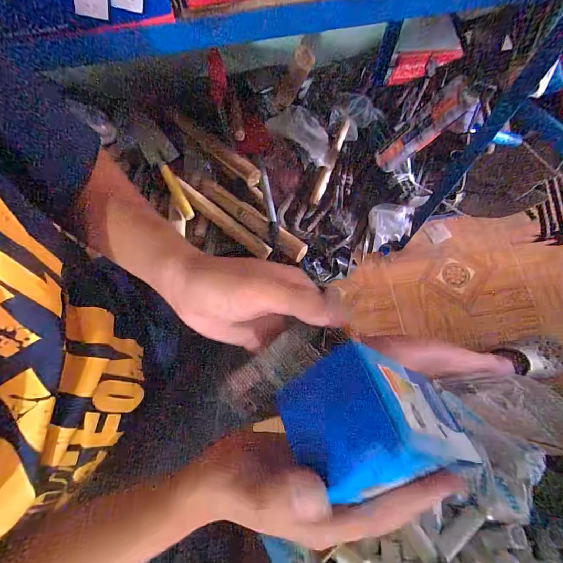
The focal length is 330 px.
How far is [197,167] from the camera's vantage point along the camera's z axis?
0.800m

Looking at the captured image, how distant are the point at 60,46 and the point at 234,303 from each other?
359 millimetres

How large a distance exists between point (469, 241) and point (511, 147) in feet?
0.972

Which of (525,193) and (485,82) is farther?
(525,193)

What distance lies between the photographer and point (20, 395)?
230 millimetres

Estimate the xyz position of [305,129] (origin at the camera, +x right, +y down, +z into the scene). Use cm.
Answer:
(5.6, -35.4, 76.8)

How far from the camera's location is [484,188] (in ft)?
2.766

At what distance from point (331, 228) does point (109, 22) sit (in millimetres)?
604

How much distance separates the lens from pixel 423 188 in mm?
826

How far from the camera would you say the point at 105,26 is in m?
0.337

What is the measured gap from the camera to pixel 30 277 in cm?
20.6

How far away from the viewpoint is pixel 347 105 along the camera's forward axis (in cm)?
79.4

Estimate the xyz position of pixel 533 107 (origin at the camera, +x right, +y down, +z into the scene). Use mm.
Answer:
(554, -382, 724)

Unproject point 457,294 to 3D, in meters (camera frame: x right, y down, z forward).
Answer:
(0.543, 0.041, 1.021)

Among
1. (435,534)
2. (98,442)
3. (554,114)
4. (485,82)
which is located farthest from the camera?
(554,114)

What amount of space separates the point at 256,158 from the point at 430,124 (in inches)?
15.65

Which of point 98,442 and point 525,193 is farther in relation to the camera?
point 525,193

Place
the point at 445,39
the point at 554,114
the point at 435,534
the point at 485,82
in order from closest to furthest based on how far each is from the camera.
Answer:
1. the point at 435,534
2. the point at 485,82
3. the point at 554,114
4. the point at 445,39

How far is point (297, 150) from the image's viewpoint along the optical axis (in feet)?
2.544

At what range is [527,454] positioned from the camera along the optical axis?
1.468 feet

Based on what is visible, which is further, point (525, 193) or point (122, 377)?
point (525, 193)

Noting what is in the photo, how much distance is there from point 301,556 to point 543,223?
1.016m

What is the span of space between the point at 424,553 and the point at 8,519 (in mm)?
457
